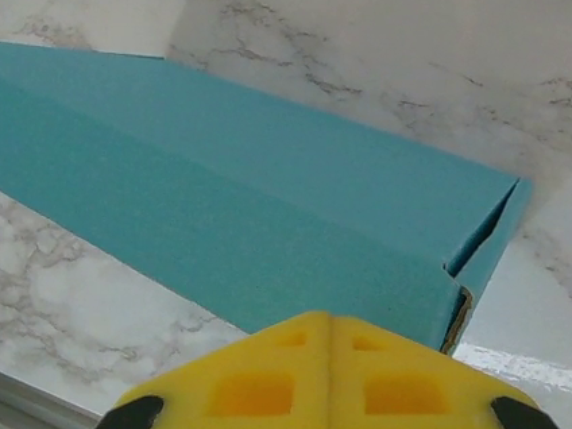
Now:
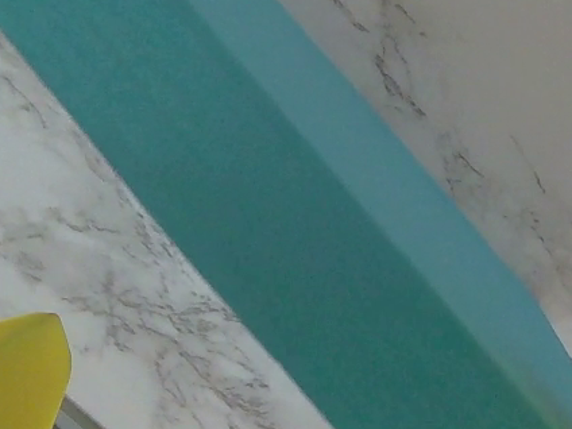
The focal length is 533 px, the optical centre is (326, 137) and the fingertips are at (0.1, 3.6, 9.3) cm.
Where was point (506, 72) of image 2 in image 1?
[394, 22]
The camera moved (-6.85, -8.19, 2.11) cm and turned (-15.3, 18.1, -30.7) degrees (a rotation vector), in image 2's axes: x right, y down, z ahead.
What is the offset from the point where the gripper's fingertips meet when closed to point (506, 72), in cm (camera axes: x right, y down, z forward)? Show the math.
Match in image 1: (394, 22)
Lens distortion: small
Corrected for the turn = (394, 22) rotated by (15.3, -18.1, 30.7) degrees = (324, -121)
Parallax in y = -121 − 72 = -193 px
Pixels from centre = -121 − 137 = -258 px
Depth = (focal length × move down − pixels from centre × move ahead) / parallax = (533 × (-8.19) − (-258) × 2.11) / (-193) = (-4365.27 − (-544.38)) / (-193) = -3820.89 / (-193) = 19.8 cm
Right of the camera = (x − centre x) × depth / focal length = (506 − 326) × 19.8 / 533 = 6.7 cm
Down from the camera = (y − centre y) × depth / focal length = (72 − 137) × 19.8 / 533 = -2.4 cm
Offset = (right, down, depth) − fingertips = (6.7, -2.4, 19.8) − (0.1, 3.6, 9.3) = (6.6, -6.0, 10.5) cm
Between the fingers? no
